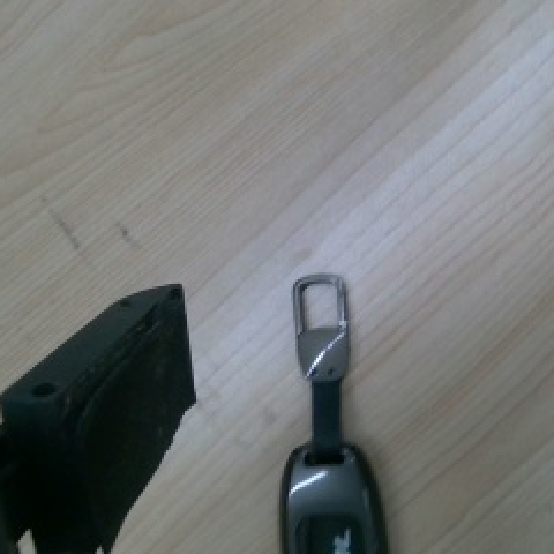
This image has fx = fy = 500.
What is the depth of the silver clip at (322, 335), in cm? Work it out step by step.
Real span ~ 4.3 cm
Endpoints: (317, 275), (326, 380)
Span in pixels = sqrt((326 - 317)**2 + (380 - 275)**2) = 105 px
Depth = focal length * real span / span in pixels = 500 * 4.3 / 105 = 20.5 cm
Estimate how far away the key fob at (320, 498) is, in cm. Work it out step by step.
Real span ~ 3.6 cm
Endpoints: (282, 498), (379, 498)
Span in pixels = 379 - 282 = 97 px
Depth = focal length * real span / span in pixels = 500 * 3.6 / 97 = 18.6 cm
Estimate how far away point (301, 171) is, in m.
0.210
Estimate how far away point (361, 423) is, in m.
0.202
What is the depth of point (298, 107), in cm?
21.2
